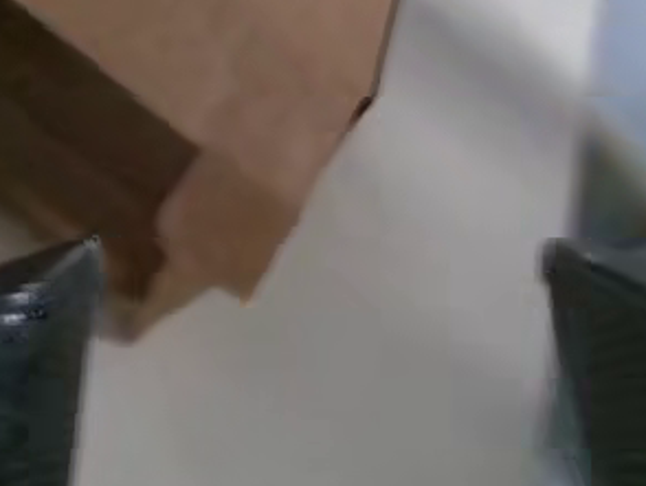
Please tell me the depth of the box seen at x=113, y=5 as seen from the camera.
0.151 meters
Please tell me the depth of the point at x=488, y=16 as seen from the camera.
0.391 meters
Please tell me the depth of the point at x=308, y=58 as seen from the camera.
0.169 meters
